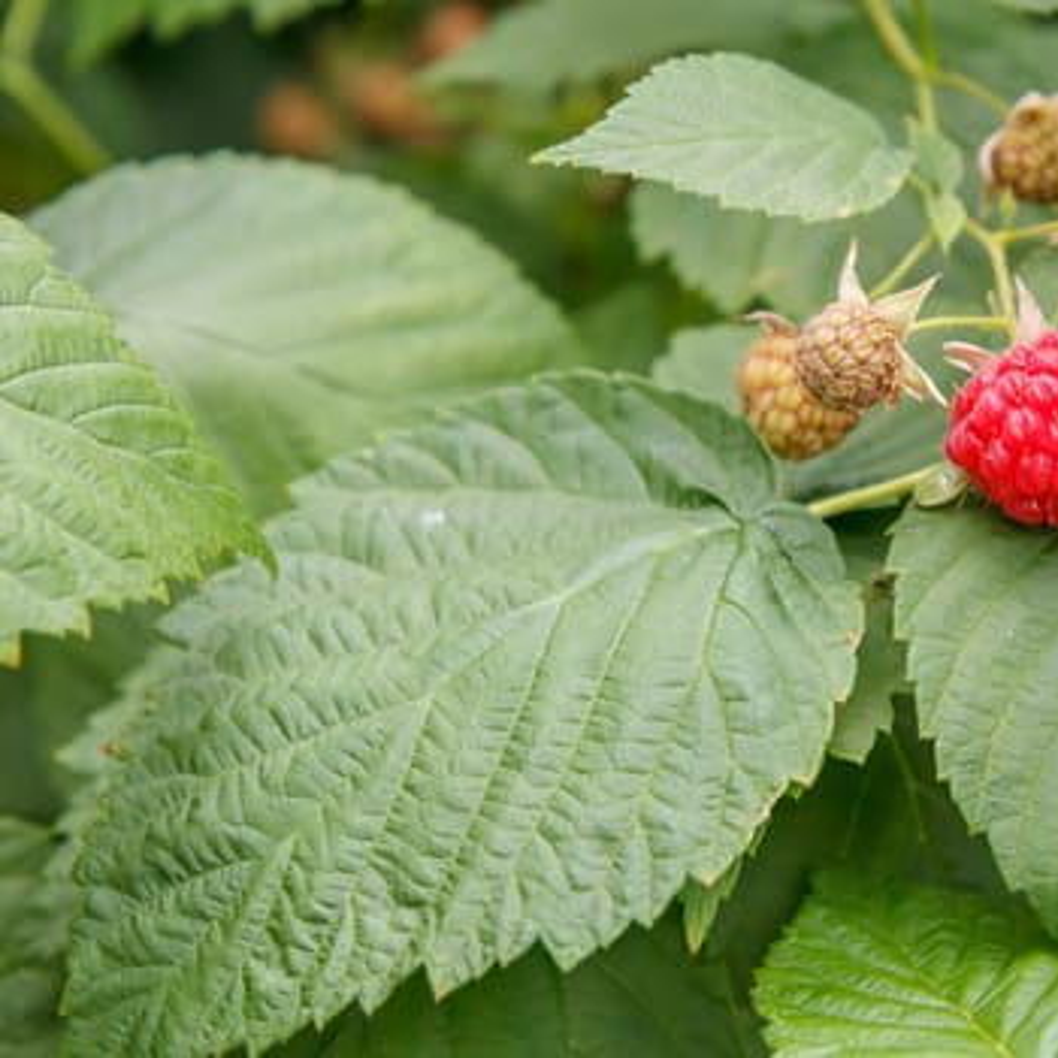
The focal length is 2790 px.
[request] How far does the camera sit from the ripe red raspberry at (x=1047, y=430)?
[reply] 26.5cm
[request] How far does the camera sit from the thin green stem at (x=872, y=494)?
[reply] 29.1cm
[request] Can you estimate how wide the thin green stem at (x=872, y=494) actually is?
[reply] 0.2cm
